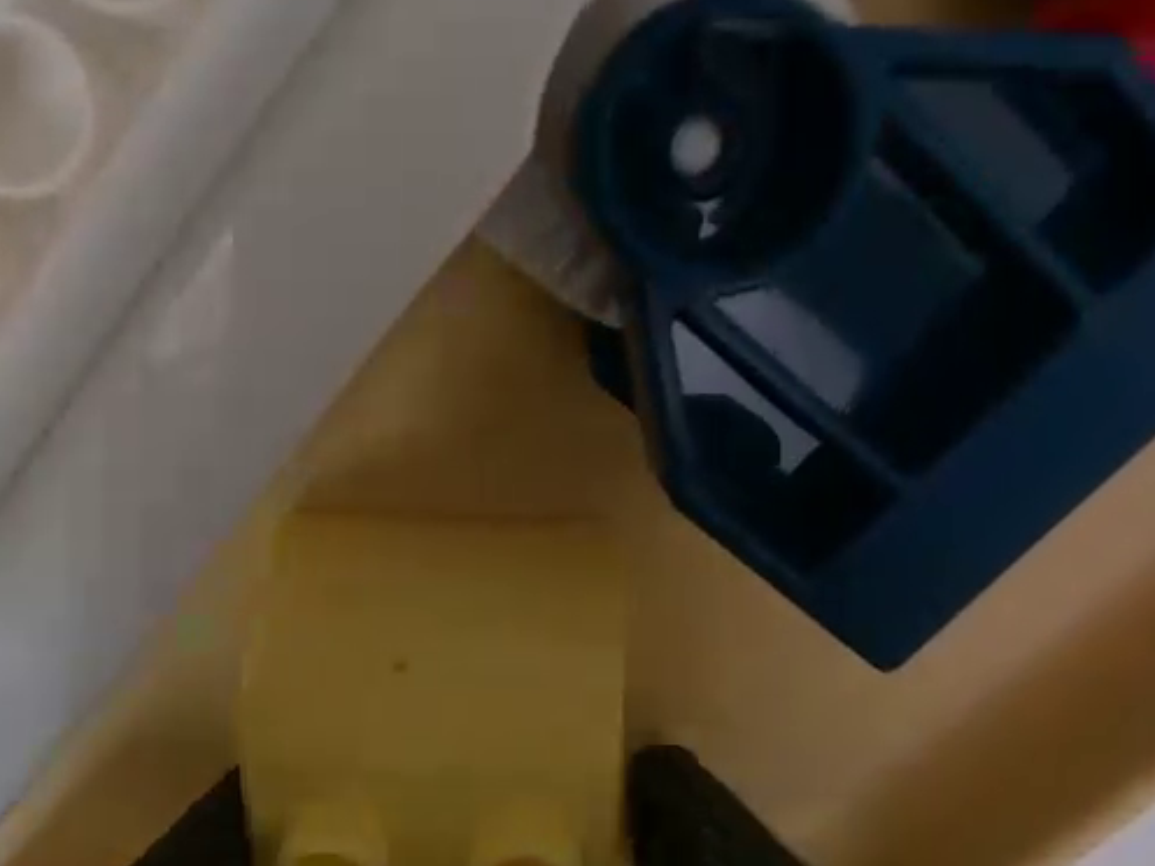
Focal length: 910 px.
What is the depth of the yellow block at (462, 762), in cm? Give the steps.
Real size ≈ 3.1 cm
Edge pixels: (242, 771), (624, 757)
Size in pixels = sqrt((624 - 242)^2 + (771 - 757)^2) = 382 px
Distance from the camera = focal length * real size / size in pixels = 910 * 3.1 / 382 = 7.4 cm
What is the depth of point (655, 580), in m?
0.09
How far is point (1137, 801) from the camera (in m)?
0.09
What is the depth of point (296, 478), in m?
0.09
